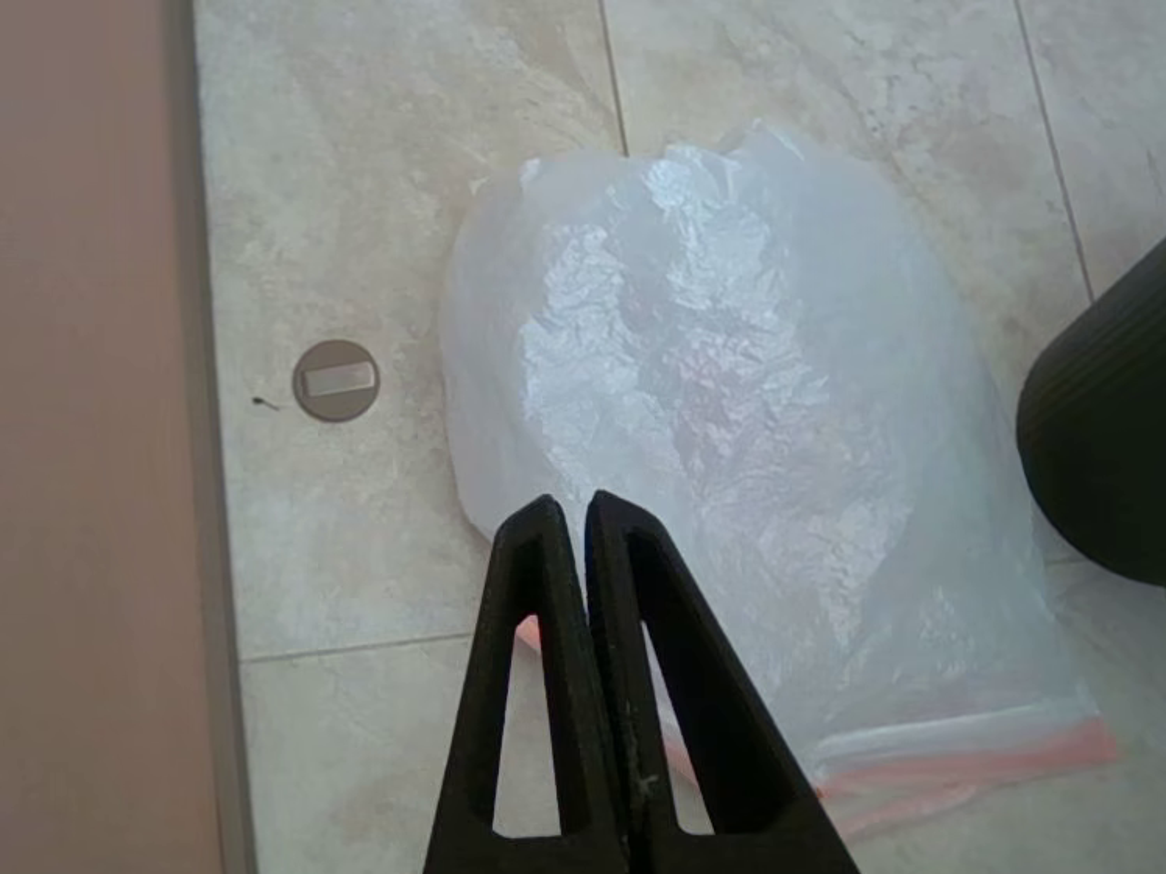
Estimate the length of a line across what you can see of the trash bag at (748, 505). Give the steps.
Actual size ≈ 41.9 cm
Edges: (634, 159), (856, 831)
Size in pixels = √((856 − 634)² + (831 − 159)²) = 708 px
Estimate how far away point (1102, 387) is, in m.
0.545
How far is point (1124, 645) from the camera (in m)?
0.656
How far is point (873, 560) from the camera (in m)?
0.548
